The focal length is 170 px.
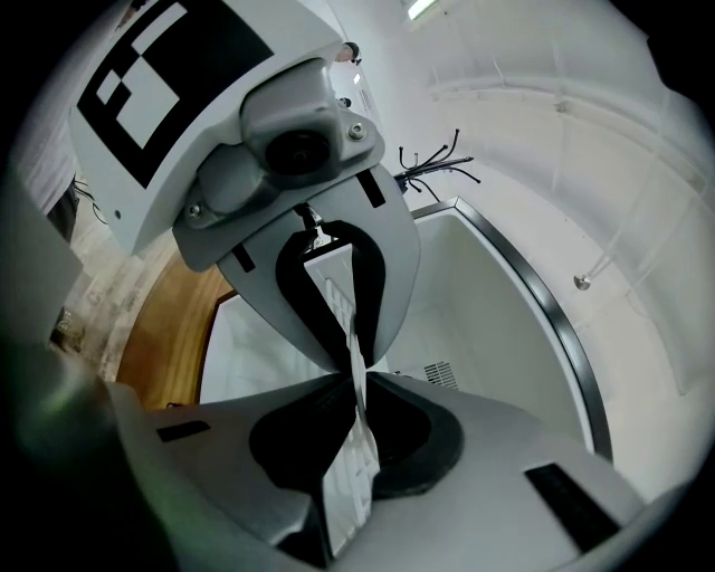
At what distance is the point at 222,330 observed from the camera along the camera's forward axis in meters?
0.24

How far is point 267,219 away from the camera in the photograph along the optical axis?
3.15 inches

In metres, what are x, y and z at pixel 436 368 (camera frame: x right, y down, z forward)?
(0.146, 0.156, 0.287)

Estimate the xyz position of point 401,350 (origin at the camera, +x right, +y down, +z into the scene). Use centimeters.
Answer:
(8.5, 13.0, 32.4)

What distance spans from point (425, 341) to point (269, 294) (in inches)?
12.18

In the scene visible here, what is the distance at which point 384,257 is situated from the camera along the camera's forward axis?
98 millimetres

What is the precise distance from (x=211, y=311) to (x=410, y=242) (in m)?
0.37

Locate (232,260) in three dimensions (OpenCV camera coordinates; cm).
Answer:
(-7.4, -1.5, 8.4)

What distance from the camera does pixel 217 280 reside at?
1.006 ft

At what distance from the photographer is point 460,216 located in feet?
0.65

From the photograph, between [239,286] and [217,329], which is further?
[217,329]

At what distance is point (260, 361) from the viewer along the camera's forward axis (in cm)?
28.0

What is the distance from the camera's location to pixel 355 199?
85 mm

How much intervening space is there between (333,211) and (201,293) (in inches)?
13.58

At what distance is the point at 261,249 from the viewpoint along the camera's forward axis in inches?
3.47

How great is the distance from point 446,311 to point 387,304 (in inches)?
10.85

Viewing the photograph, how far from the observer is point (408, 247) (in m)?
0.10

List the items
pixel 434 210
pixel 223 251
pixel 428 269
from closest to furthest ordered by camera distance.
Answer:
pixel 223 251, pixel 434 210, pixel 428 269

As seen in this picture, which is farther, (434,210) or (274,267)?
(434,210)

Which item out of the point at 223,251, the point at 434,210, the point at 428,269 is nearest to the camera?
the point at 223,251

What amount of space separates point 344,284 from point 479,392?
0.996ft

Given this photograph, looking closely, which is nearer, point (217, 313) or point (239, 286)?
point (239, 286)

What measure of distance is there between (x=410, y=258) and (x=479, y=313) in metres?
0.20
